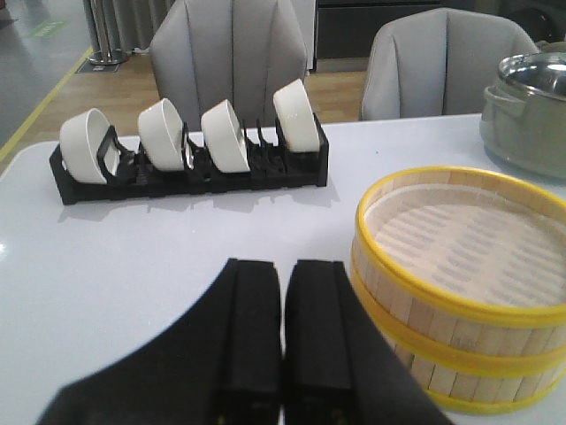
pixel (400, 395) vs pixel (500, 180), which is further away
Answer:
pixel (500, 180)
I want to know how far pixel (173, 260) is from the camera. (in inches) Leave out the unit.
Answer:
21.6
Would pixel (385, 35) be farther from the viewpoint than pixel (504, 82)? Answer yes or no.
Answer:
yes
From where the camera sits, does pixel (445, 125) lie nearer than pixel (161, 81)? Answer yes or no.
Answer:
yes
If you stretched a string from pixel (445, 125) straight to pixel (500, 180), how long would it be, in inches? Leave out the unit.
Answer:
16.6
